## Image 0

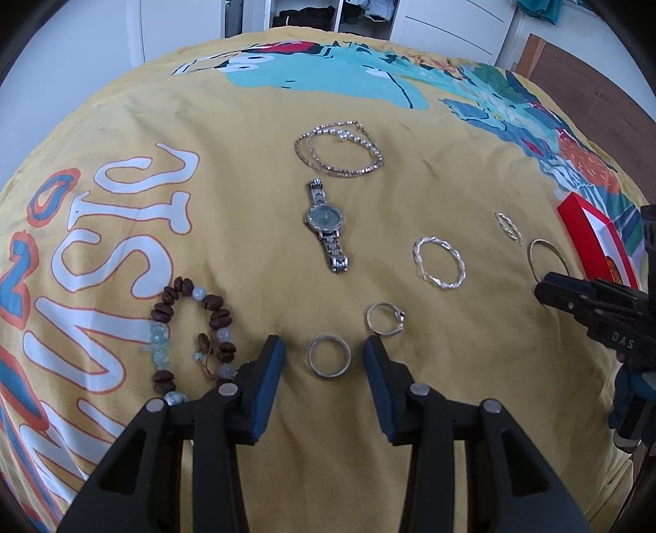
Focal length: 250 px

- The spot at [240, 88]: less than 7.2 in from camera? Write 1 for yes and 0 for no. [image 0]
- 0
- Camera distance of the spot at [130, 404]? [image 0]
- 3.0 in
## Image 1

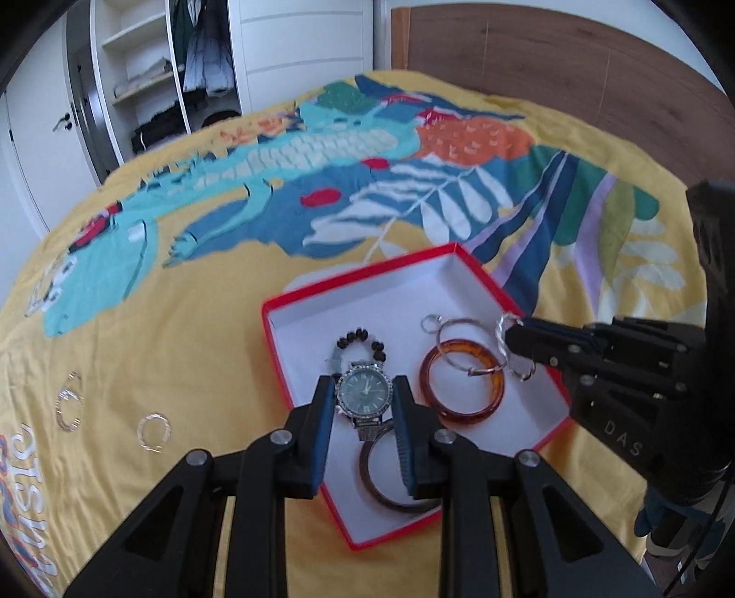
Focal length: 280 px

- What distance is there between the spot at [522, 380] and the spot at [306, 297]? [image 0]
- 5.8 in
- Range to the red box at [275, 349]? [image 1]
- 8.5 in
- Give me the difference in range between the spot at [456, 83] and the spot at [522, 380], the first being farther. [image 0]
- 13.3 in
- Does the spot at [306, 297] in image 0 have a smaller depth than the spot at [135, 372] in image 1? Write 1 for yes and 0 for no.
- 1
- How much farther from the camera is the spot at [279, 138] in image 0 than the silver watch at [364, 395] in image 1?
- 3.2 in
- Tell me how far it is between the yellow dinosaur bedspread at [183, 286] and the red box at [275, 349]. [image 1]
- 7.0 in
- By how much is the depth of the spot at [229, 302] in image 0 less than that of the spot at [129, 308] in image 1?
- 6.1 in
